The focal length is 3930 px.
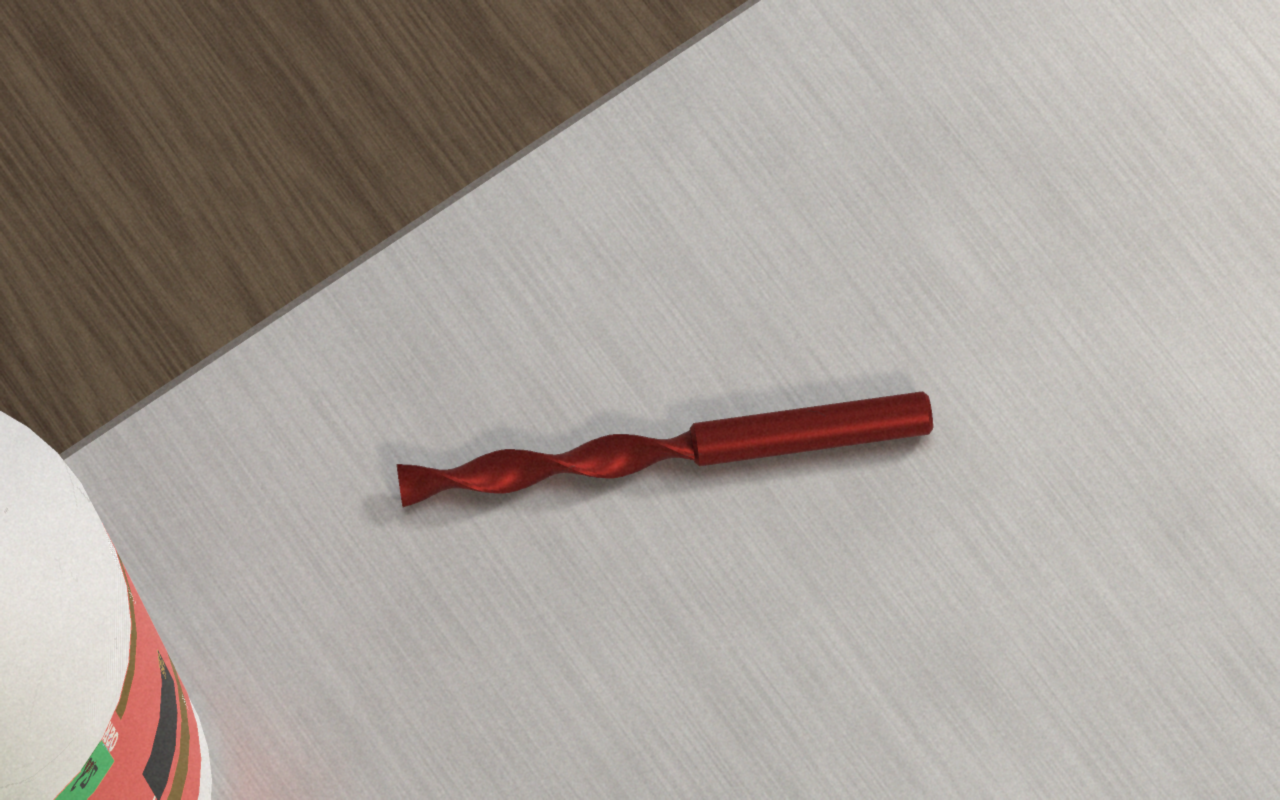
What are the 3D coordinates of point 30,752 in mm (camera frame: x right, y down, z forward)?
(-79, 46, 510)

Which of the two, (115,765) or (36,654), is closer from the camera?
(36,654)

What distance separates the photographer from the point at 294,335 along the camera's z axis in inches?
25.50

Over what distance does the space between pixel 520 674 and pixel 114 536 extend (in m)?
0.07

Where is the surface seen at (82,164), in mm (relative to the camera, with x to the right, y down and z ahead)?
(-199, -84, 1403)

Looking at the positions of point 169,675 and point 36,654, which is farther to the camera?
point 169,675

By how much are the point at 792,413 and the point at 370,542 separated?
7.1 cm

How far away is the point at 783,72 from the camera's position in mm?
661

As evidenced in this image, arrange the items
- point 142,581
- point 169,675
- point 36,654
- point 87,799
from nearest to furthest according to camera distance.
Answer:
1. point 36,654
2. point 87,799
3. point 169,675
4. point 142,581

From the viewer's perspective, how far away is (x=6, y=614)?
1.640 ft

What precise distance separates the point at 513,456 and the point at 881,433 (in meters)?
0.06

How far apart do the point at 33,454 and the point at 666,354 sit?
6.00 inches

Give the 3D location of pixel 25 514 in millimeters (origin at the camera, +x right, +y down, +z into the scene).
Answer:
(-79, 15, 508)

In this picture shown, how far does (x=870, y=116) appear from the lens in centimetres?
65.9

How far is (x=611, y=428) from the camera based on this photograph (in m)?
0.64

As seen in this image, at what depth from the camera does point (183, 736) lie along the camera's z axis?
589mm

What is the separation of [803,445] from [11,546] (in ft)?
0.56

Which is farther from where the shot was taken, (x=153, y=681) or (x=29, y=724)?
(x=153, y=681)

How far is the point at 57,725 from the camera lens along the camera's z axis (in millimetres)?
511

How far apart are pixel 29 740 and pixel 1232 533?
217mm

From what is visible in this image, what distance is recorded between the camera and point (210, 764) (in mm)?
625

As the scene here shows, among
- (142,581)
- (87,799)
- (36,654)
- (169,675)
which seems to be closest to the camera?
(36,654)

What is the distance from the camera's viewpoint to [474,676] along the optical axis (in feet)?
2.06
